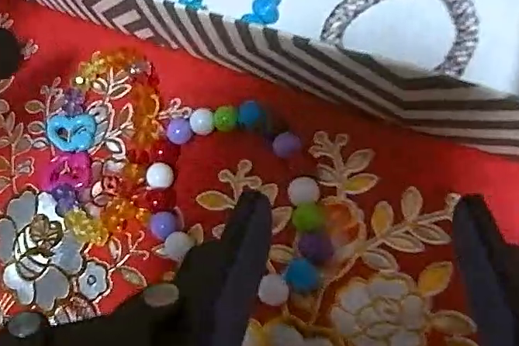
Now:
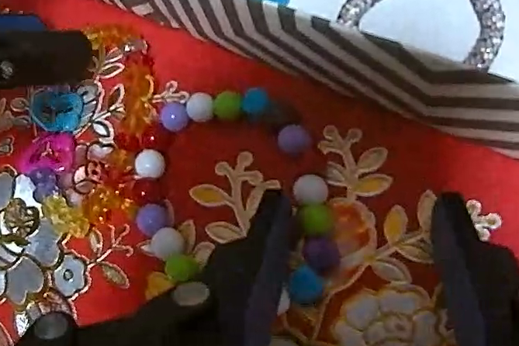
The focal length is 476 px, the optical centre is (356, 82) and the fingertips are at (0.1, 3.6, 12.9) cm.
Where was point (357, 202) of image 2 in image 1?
[347, 200]
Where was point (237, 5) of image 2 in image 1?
[227, 28]
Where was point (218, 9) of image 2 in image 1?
[211, 32]
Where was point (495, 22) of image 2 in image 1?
[469, 26]
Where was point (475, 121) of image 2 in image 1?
[448, 121]
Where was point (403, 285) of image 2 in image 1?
[391, 272]
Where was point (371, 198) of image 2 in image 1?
[360, 195]
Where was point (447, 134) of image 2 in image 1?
[424, 134]
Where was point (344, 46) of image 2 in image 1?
[324, 60]
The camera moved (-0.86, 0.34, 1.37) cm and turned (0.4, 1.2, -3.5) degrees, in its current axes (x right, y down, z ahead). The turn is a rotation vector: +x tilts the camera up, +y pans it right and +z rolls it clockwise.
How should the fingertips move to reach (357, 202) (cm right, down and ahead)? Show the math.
In image 1: (347, 200)
Lens distortion: small
Without the rotation = (347, 200) rotated by (-0.4, -1.2, 3.5) degrees = (330, 203)
Parallax in x = 330 − 357 = -27 px
Pixels from centre = 330 − 356 = -26 px
Depth = (focal length × move right − pixels from centre × move ahead) / parallax = (476 × (-0.86) − (-26) × 1.37) / (-27) = (-409.36 − (-35.62)) / (-27) = -373.74 / (-27) = 13.8 cm
Right of the camera = (x − centre x) × depth / focal length = (357 − 356) × 13.8 / 476 = 0.0 cm
Down from the camera = (y − centre y) × depth / focal length = (202 − 82) × 13.8 / 476 = 3.5 cm
Offset = (right, down, depth) − fingertips = (0.0, 3.5, 13.8) − (0.1, 3.6, 12.9) = (-0.1, -0.1, 0.9) cm
If I closed now, would that point be between the fingertips? maybe
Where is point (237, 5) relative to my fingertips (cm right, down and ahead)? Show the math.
In image 1: (227, 28)
Lens distortion: small
Without the rotation = (227, 28) rotated by (-0.4, -1.2, 3.5) degrees = (220, 23)
Parallax in y = 23 − 5 = 18 px
Pixels from centre = 23 − 82 = -59 px
Depth = (focal length × move down − pixels from centre × move ahead) / parallax = (476 × 0.34 − (-59) × 1.37) / 18 = (161.84 − (-80.83)) / 18 = 242.67 / 18 = 13.5 cm
Right of the camera ≈ -3.5 cm
Down from the camera ≈ -2.3 cm
Offset = (right, down, depth) − fingertips = (-3.5, -2.3, 13.5) − (0.1, 3.6, 12.9) = (-3.6, -5.9, 0.6) cm
If I closed now, would that point be between the fingertips? no
